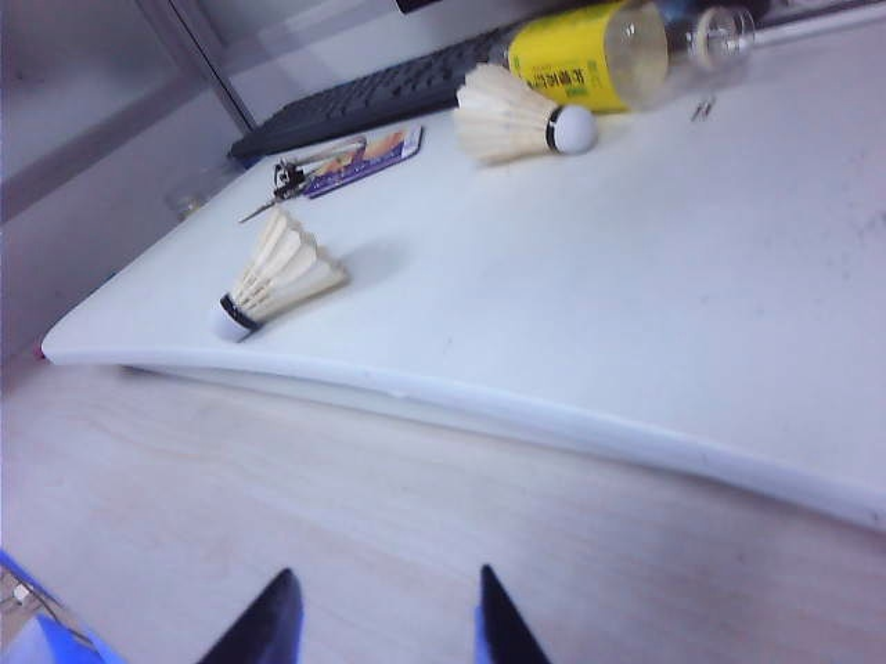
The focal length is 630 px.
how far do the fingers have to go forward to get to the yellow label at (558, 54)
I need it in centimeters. I'd say 36.8 centimeters.
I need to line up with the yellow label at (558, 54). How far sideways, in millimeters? 69 millimeters to the right, roughly.
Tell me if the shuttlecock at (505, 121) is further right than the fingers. yes
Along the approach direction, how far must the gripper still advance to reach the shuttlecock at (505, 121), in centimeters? That'd be 33.9 centimeters.
